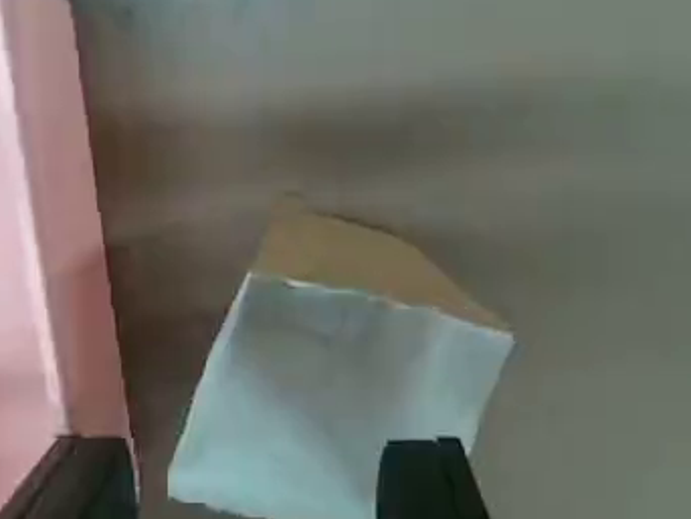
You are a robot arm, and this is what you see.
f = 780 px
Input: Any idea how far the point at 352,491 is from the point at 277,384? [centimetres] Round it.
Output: 4
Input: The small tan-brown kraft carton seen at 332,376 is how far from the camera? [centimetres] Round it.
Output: 20
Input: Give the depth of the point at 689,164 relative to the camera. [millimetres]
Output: 314
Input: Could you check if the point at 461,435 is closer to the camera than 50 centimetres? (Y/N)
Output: Y
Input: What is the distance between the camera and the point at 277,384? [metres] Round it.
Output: 0.20
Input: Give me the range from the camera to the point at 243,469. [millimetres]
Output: 210
